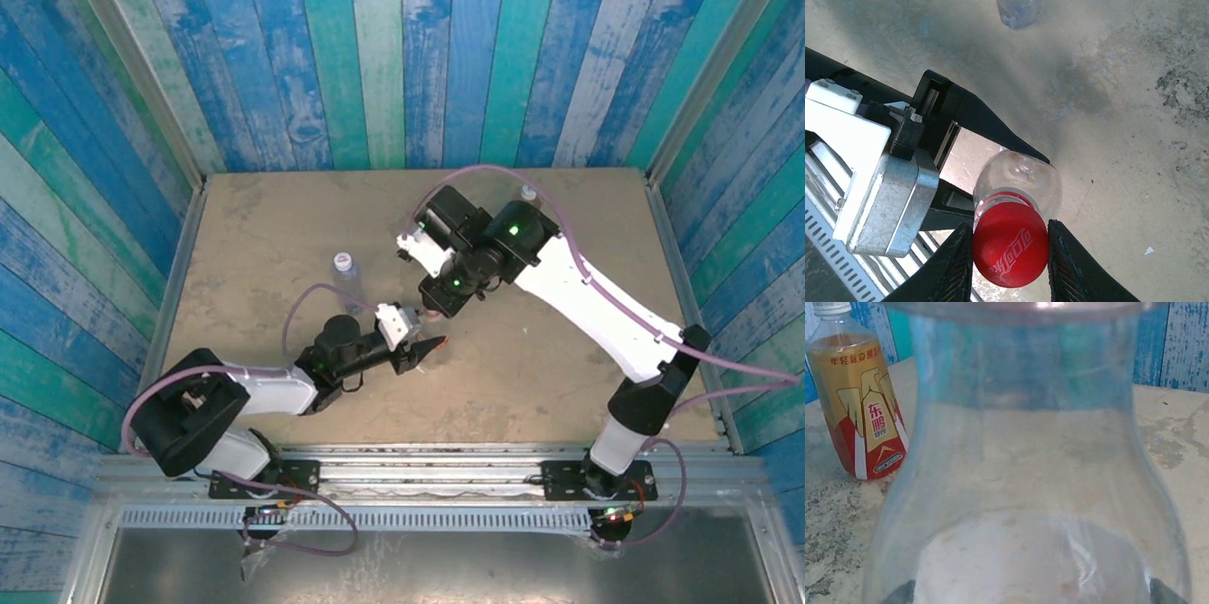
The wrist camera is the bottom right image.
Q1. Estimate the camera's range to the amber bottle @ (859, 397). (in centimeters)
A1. 37.1

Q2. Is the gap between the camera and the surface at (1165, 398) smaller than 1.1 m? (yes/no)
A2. Yes

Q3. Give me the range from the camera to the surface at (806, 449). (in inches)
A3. 19.2

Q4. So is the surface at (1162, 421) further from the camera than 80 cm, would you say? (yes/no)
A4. No

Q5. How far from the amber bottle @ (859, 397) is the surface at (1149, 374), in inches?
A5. 18.7

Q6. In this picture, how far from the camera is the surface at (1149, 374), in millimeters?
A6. 643

